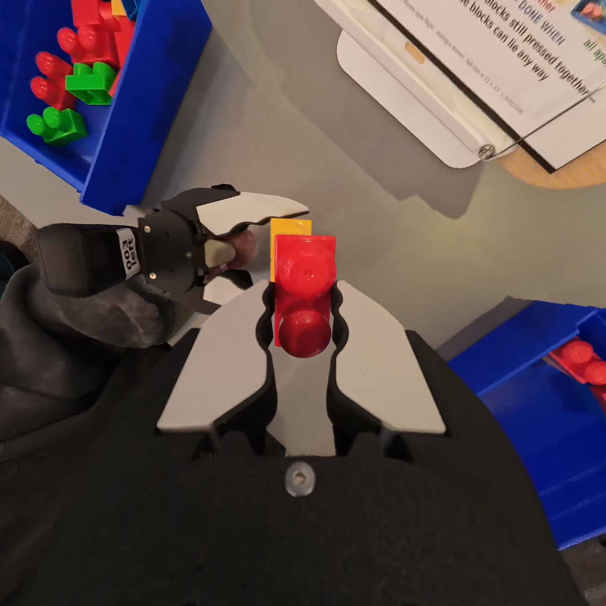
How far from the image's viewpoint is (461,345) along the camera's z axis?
363mm

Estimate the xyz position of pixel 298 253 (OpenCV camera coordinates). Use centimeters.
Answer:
(-0.2, -2.2, 11.3)

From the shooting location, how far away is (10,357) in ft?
1.086

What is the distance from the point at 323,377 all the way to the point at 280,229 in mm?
288

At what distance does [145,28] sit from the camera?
26.0cm

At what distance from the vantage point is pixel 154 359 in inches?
18.44

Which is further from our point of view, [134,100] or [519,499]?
[134,100]

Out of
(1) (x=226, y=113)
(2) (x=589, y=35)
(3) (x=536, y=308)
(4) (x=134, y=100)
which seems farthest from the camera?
(1) (x=226, y=113)

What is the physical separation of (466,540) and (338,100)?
412 millimetres

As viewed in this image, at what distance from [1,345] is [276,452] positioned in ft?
1.494

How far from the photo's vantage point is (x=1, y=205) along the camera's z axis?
4.314ft

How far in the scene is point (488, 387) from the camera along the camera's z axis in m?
0.265

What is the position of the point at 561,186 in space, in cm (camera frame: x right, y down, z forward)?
(20.5, -9.3, 20.1)

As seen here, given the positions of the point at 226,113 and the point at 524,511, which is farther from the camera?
the point at 226,113

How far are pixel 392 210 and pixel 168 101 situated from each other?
33.2cm

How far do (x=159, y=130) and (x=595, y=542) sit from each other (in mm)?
2202

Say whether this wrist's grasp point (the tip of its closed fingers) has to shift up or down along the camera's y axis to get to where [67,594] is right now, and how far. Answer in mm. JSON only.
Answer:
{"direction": "down", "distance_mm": 52}

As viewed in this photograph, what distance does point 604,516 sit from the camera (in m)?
0.282

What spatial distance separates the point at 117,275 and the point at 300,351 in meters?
0.158

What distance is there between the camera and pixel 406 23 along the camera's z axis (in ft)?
0.614

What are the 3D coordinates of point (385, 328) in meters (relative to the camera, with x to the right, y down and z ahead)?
(0.031, 0.009, 0.094)

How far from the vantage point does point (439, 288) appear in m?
0.352

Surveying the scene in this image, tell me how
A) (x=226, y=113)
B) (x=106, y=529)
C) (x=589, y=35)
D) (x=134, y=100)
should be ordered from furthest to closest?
(x=226, y=113), (x=134, y=100), (x=589, y=35), (x=106, y=529)

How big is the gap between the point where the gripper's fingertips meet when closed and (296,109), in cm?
31.4

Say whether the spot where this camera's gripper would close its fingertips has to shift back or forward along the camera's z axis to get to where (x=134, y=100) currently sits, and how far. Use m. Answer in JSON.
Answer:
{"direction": "forward", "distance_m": 0.152}

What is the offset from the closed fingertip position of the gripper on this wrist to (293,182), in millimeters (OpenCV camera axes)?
(-13, -159, 214)
